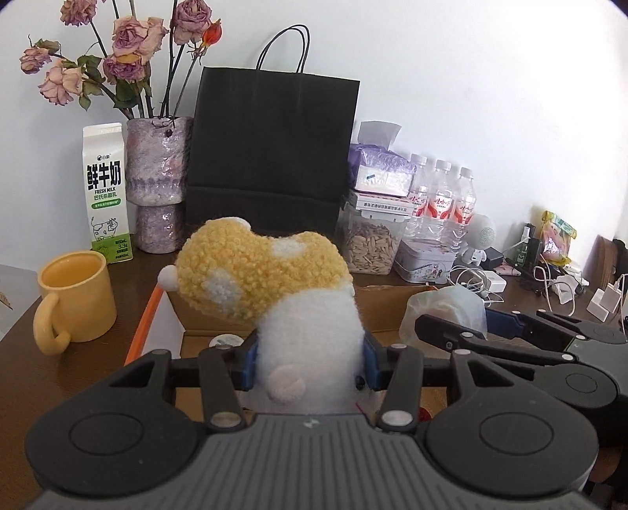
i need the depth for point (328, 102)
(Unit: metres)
0.397 metres
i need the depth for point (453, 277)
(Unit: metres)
0.540 metres
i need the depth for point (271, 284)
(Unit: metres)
0.123 metres
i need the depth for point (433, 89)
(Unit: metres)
0.490 metres
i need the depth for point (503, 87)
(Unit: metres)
0.487 metres
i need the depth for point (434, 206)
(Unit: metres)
0.553 metres
